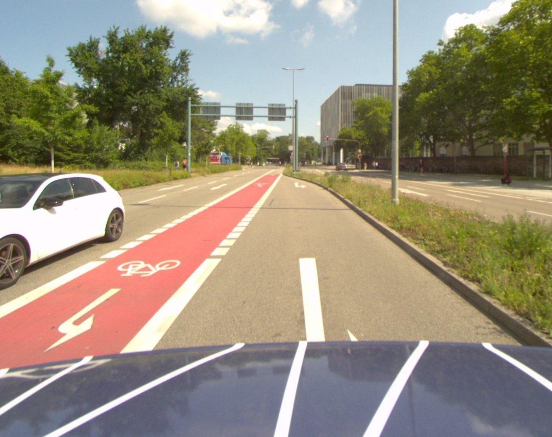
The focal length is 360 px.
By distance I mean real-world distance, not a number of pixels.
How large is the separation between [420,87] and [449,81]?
388 centimetres

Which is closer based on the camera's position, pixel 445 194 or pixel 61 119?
pixel 61 119

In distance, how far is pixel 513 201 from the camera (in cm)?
1511

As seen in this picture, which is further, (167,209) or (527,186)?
(527,186)

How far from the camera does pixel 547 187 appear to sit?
20.7 m

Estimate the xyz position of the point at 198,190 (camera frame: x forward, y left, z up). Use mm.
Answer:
(21355, 4429, 1681)

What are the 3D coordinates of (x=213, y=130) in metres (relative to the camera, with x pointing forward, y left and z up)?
(62.20, 10.64, 15.50)

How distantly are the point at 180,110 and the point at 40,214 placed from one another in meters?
47.3

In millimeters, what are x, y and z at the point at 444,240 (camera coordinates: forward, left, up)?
(6032, -2905, -368)

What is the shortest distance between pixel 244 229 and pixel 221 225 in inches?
35.6

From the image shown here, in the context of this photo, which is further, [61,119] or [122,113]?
[122,113]

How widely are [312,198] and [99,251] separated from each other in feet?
31.7

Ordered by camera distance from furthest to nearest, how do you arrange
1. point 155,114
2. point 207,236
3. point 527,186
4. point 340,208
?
point 155,114 > point 527,186 > point 340,208 > point 207,236

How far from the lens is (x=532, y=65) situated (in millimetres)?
27146

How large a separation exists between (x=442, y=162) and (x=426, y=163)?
4068 millimetres

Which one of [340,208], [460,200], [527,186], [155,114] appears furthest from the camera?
[155,114]

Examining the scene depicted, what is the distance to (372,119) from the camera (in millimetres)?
72033

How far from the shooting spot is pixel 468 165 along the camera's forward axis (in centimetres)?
4242

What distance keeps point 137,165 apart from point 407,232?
3822cm

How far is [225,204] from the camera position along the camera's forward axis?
1466 cm

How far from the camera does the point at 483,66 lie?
32383mm

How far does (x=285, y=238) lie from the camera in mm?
8088

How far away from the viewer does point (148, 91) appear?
4100 cm
